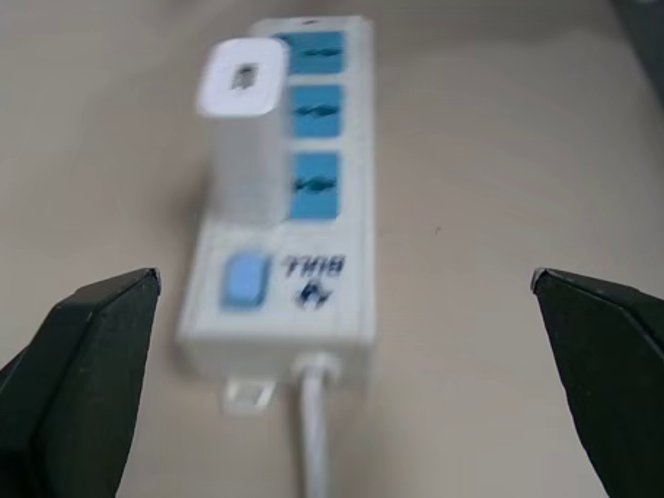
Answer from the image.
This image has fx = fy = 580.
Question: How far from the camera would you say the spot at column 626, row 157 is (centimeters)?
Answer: About 25.1 cm.

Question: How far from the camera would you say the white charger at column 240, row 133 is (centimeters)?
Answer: About 15.7 cm.

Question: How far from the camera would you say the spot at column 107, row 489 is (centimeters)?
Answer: About 7.5 cm.

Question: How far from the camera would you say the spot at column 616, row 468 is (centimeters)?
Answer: About 8.3 cm.

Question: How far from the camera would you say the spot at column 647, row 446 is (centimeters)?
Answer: About 7.6 cm.

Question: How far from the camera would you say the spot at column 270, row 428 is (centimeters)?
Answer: About 18.2 cm.

